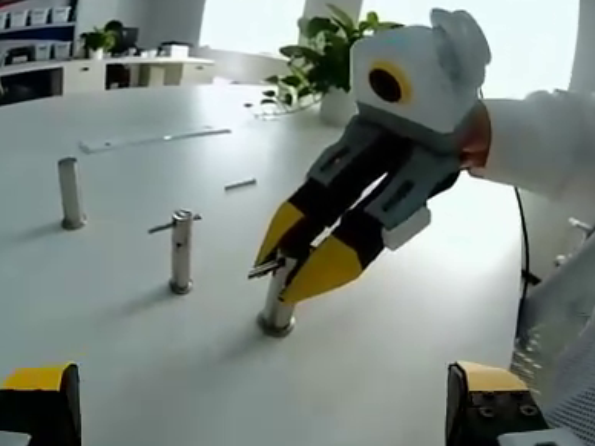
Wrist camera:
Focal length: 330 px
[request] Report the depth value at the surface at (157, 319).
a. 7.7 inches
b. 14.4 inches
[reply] a. 7.7 inches
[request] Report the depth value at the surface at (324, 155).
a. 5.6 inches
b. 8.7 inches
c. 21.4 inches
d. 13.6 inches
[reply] b. 8.7 inches
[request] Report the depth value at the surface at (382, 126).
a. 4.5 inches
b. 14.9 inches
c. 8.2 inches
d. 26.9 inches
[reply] c. 8.2 inches
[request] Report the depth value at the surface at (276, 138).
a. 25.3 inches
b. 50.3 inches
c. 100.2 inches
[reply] a. 25.3 inches
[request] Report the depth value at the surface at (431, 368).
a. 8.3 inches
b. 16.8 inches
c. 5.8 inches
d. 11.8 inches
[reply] a. 8.3 inches
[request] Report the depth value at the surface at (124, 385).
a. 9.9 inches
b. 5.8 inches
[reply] b. 5.8 inches
